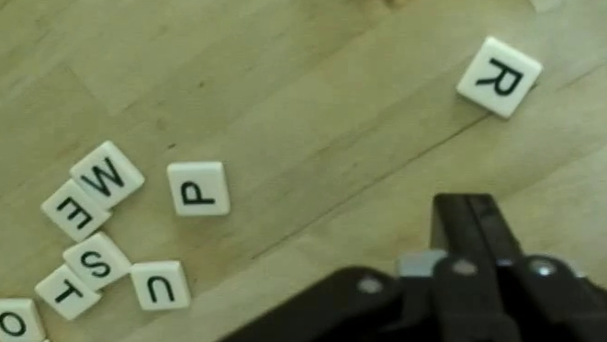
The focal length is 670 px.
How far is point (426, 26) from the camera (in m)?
0.198
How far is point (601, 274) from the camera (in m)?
0.227
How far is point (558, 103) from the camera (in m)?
0.203
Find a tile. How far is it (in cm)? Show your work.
Position in the image: (502, 72)
Endpoints: (483, 105), (515, 50)
Span in pixels = √((515 − 483)² + (105 − 50)²) = 64 px
Physical span ≈ 1.9 cm
Distance from the camera = focal length × physical span ÷ span in pixels = 670 × 1.9 ÷ 64 = 19.9 cm
